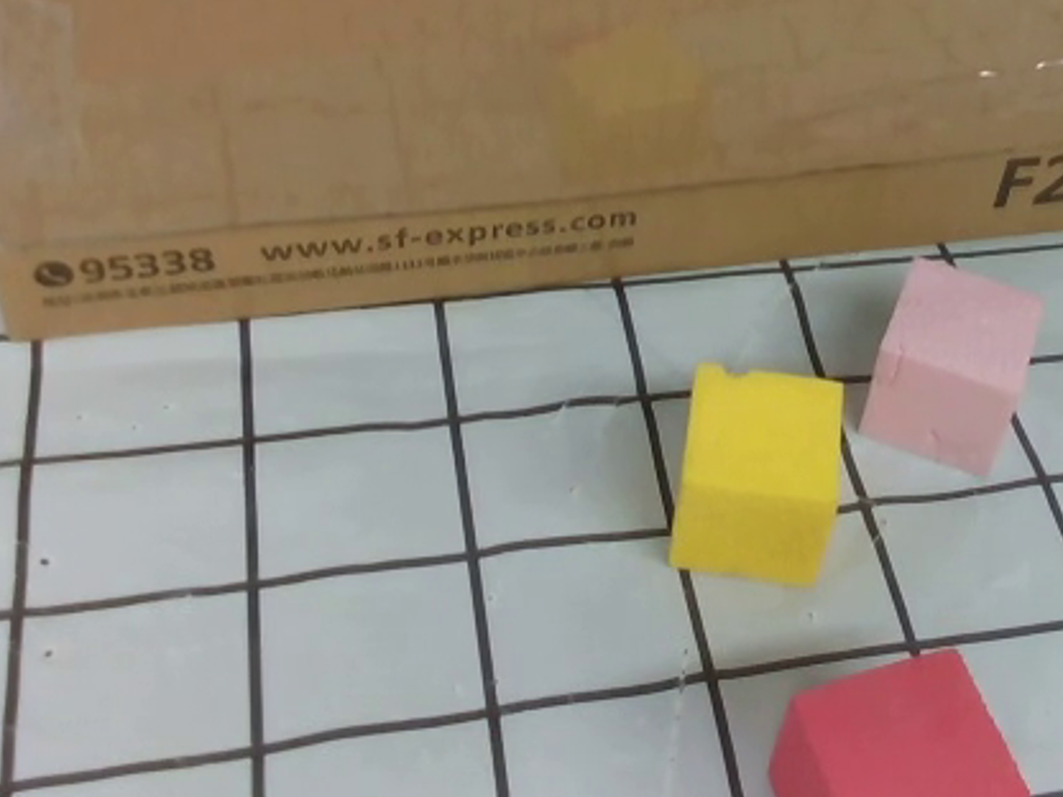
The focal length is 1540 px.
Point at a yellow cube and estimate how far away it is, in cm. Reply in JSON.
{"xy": [765, 432], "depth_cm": 36.8}
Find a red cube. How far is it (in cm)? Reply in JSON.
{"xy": [903, 790], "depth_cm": 31.0}
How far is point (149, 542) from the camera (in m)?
0.37
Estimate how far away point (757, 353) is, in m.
0.43
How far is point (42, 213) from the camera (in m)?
0.36
